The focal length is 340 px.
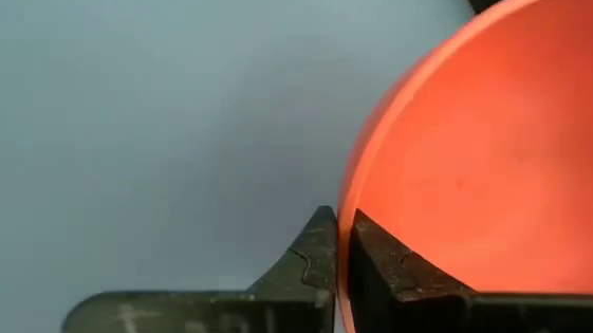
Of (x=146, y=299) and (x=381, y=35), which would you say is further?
(x=381, y=35)

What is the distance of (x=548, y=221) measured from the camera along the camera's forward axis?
150 mm

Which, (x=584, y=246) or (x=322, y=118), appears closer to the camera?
(x=584, y=246)

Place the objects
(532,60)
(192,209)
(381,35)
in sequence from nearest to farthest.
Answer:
1. (532,60)
2. (192,209)
3. (381,35)

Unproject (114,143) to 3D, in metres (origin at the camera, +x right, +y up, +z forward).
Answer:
(-0.098, 0.013, 0.185)

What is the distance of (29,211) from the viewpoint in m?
0.17

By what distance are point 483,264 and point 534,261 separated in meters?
0.02

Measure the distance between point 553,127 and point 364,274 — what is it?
12.0cm

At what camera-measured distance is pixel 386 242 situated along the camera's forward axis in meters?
0.08

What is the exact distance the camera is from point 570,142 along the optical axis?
141mm

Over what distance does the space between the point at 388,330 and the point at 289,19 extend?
0.22m

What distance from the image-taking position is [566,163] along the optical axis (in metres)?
0.14

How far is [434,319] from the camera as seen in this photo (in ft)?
0.14

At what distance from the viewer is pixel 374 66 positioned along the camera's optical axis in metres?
0.26

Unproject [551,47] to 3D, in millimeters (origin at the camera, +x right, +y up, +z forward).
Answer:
(90, 42, 117)

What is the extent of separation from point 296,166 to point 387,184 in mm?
100

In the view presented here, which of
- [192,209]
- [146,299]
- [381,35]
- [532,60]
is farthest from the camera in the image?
[381,35]

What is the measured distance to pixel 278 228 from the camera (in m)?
0.21

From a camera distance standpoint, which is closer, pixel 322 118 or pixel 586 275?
pixel 586 275

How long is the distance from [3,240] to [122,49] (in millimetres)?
114

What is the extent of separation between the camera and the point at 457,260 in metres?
0.15

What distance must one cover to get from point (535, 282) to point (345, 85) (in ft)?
0.54

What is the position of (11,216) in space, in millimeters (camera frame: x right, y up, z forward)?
(-140, -24, 170)
